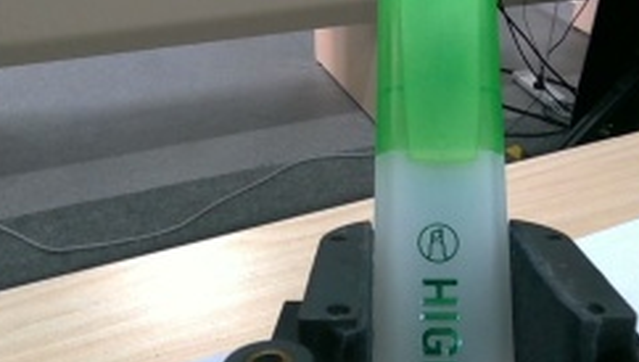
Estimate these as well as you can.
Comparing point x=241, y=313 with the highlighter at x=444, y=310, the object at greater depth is point x=241, y=313.
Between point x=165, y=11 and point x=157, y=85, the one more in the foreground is point x=165, y=11.
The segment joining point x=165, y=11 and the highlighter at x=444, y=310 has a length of 148 centimeters.
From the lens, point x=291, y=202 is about 155 centimeters away.
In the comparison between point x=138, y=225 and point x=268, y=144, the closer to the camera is point x=138, y=225.
